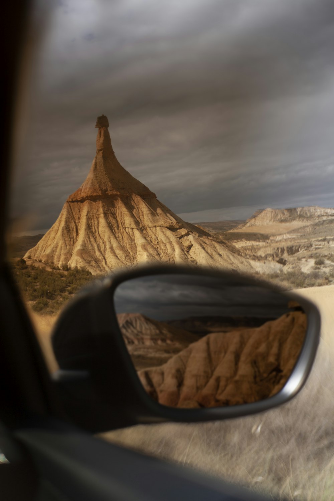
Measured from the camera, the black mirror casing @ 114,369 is 59.8 centimeters away.
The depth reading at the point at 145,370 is 58.0 centimeters.
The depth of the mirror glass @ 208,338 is 57.7 centimeters.
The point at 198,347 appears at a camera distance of 57.6 centimeters.
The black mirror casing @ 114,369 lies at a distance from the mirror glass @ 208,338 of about 9.0 centimeters.
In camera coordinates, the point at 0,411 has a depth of 65.6 centimeters.
